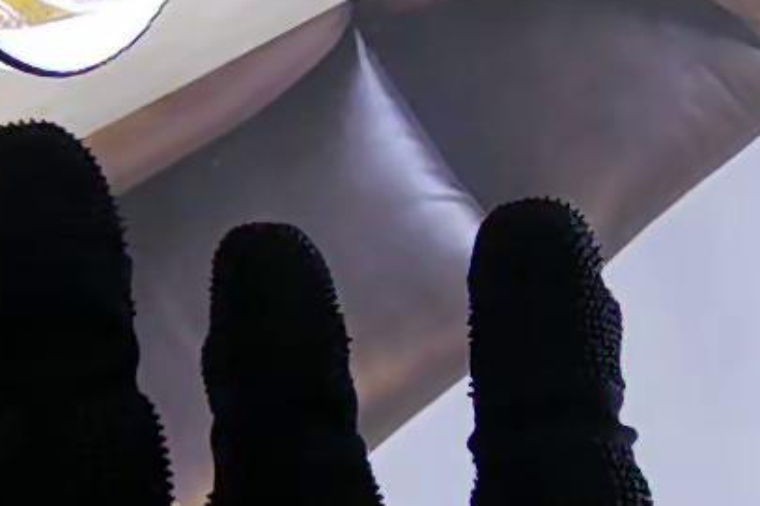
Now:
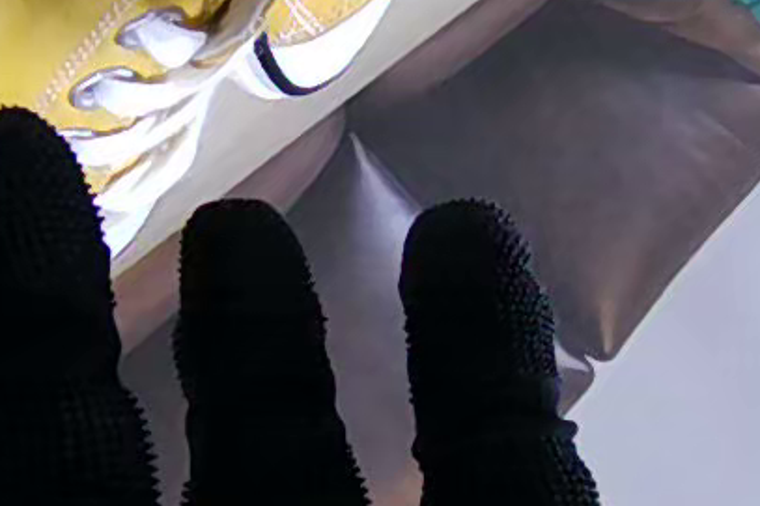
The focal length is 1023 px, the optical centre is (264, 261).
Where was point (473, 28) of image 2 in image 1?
out of view
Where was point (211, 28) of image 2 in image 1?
out of view
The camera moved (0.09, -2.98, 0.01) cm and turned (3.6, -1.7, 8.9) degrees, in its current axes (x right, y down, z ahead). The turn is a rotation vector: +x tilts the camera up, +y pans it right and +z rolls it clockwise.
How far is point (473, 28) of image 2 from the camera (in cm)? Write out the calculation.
Same point in image 1: out of view, so can't triangulate
Depth by eye ≈ 63.8 cm
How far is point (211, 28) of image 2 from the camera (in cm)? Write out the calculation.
Same point in image 1: out of view, so can't triangulate
Depth by eye ≈ 16.8 cm
